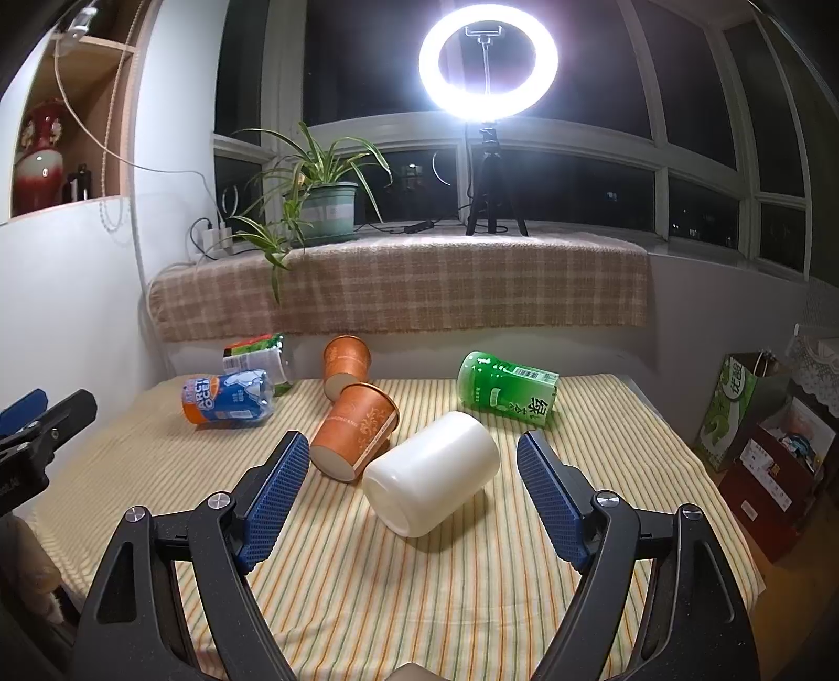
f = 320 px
**Question:** Does a 120 millimetres opening suffice to grasp the green plastic jar at (508, 388) across its width? (Y/N)
**Answer:** Y

**Question:** Which sits further from the lens, the green plastic jar at (508, 388) or the orange metal cup at (359, 424)?
**Answer:** the green plastic jar

**Question:** Can you see whether the white cup at (415, 485) or the plant at (319, 166) is farther from the camera?
**Answer:** the plant

